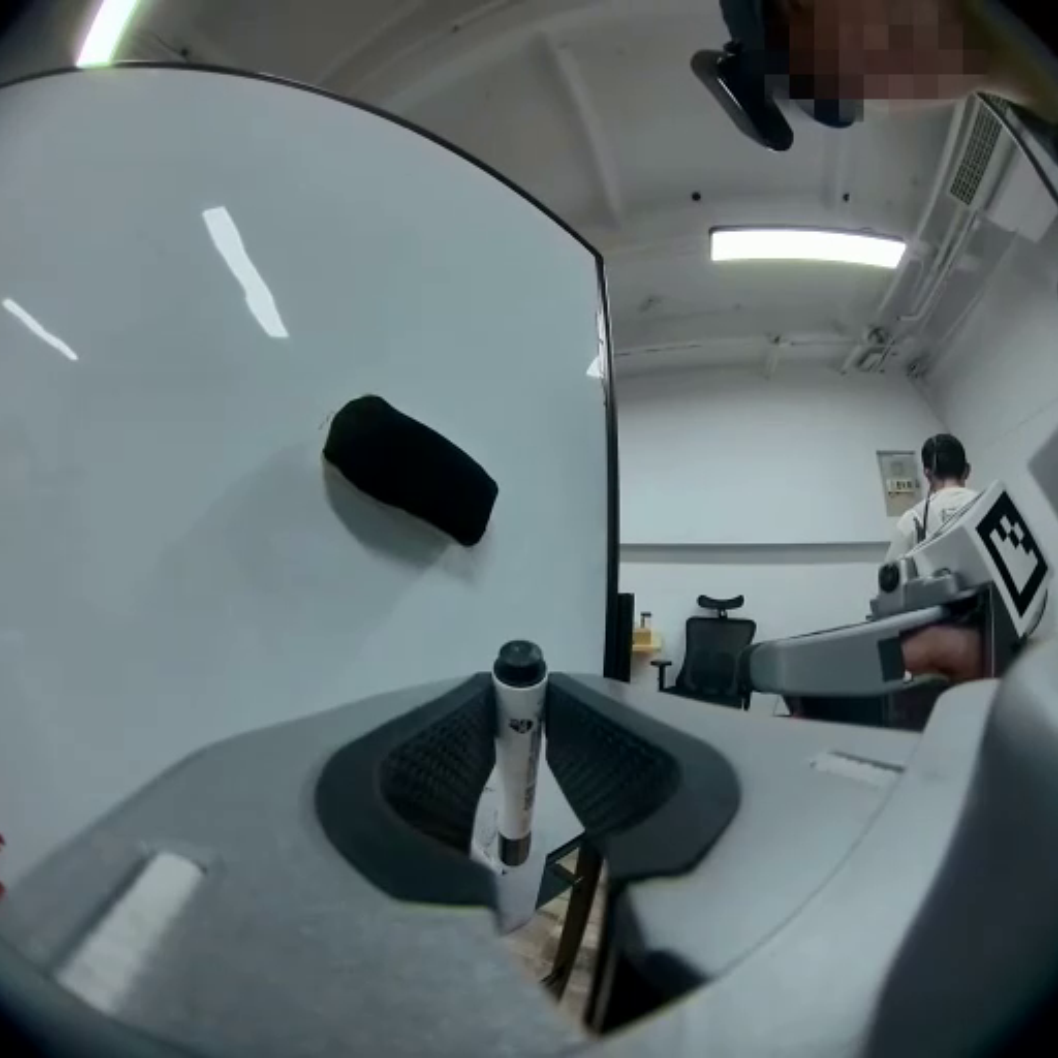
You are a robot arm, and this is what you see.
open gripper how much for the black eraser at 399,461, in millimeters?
approx. 52 millimeters
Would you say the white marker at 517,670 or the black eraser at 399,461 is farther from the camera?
the black eraser
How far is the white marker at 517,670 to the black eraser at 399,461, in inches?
approx. 5.2 inches
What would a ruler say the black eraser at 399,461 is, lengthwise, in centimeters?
approx. 11.3 centimeters
